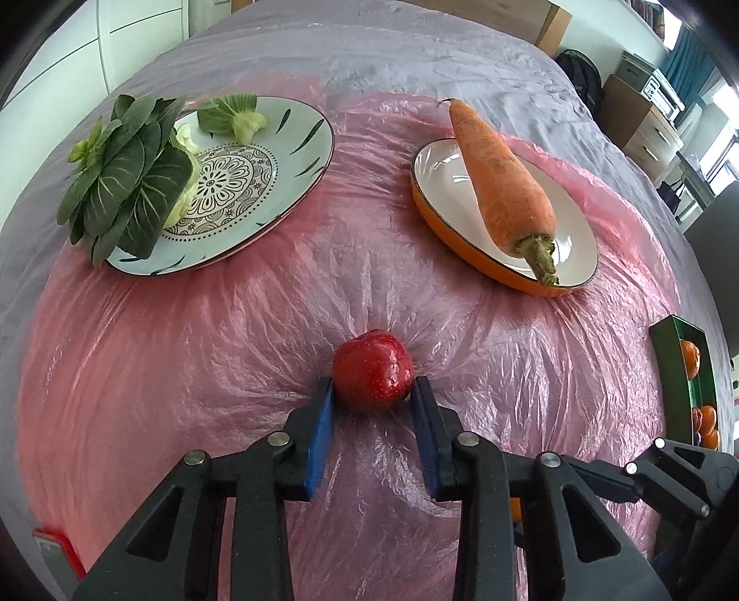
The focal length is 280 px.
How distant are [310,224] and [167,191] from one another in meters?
0.087

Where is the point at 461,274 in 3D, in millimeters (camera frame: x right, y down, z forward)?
(56, -23, 167)

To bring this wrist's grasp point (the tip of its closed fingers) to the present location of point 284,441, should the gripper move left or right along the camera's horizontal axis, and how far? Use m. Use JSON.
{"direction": "left", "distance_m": 0.026}

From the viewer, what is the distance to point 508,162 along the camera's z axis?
0.528 ft

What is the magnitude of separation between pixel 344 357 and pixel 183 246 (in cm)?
13.2

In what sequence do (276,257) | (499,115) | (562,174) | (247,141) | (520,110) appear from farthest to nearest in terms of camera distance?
(520,110)
(499,115)
(562,174)
(247,141)
(276,257)

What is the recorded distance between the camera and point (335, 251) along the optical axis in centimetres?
15.6

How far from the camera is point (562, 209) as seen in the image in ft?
0.685

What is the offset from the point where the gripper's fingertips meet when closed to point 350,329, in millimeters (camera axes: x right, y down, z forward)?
(-9, -26, 4)

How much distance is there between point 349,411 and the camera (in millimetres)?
119

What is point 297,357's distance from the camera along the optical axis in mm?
124

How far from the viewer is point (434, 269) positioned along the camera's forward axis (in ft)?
0.542

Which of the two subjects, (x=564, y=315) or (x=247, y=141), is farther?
(x=247, y=141)

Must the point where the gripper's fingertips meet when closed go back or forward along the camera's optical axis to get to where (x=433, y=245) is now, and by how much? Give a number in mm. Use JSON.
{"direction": "forward", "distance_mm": 44}

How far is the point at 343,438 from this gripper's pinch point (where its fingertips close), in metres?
0.028

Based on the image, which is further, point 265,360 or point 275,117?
point 275,117

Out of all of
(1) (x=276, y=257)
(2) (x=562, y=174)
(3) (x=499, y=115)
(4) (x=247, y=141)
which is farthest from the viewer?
(3) (x=499, y=115)

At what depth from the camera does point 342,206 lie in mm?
174

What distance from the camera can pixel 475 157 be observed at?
18.0 centimetres

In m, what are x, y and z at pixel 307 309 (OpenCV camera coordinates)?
(-0.031, -0.001, 0.136)

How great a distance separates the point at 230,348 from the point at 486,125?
0.255 m

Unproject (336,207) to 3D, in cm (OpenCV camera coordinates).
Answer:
(-2.2, -6.7, 17.3)

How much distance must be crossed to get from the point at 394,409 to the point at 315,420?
0.148 ft

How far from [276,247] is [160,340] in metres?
0.081

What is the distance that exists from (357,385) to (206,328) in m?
0.078

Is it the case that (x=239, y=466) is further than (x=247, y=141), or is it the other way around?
(x=247, y=141)

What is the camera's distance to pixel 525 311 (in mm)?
159
